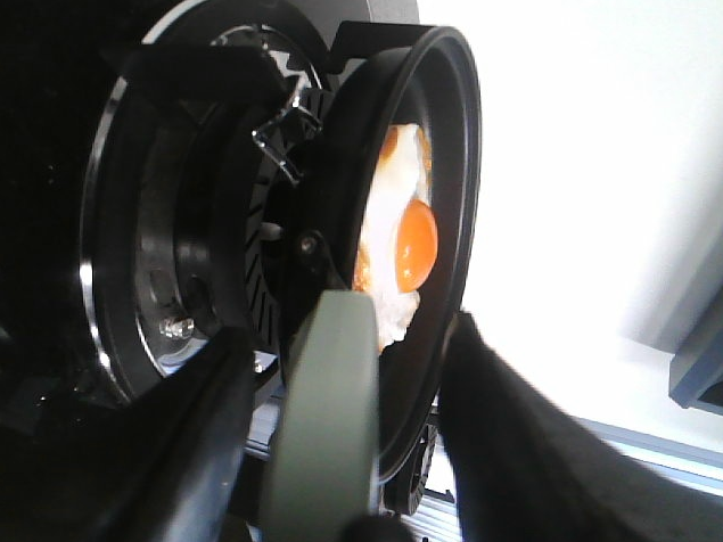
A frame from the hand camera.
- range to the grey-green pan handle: 0.076 m
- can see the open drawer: False
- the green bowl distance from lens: No green bowl in view
